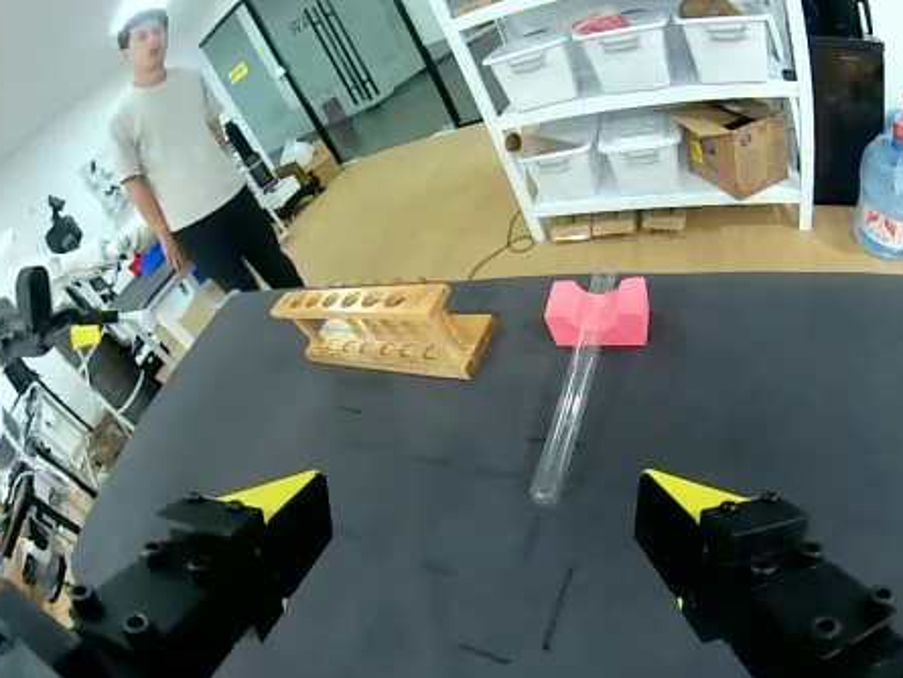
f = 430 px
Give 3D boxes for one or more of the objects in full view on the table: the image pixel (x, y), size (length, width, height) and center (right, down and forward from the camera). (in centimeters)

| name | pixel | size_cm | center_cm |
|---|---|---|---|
| pink plastic holder | [621, 315] | [8.3, 4.0, 4.3] | [12.4, -1.8, 34.0] |

